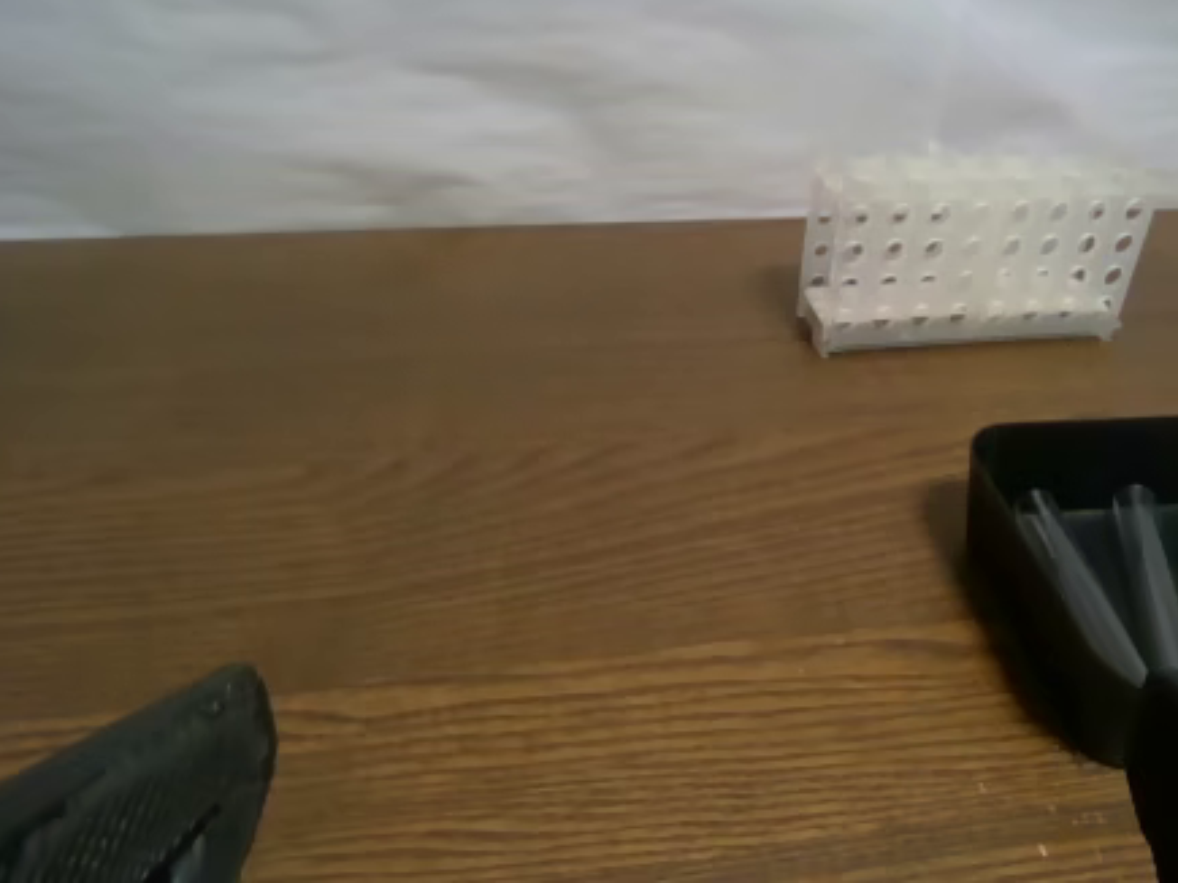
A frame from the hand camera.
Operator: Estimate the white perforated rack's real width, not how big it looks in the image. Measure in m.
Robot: A gripper closing on the white perforated rack needs an opening of about 0.099 meters.
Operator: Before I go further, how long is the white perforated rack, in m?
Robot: Taking its longest dimension, the white perforated rack measures about 0.188 meters.
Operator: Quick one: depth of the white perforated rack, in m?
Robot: The camera sees the white perforated rack at a depth of 0.461 meters.
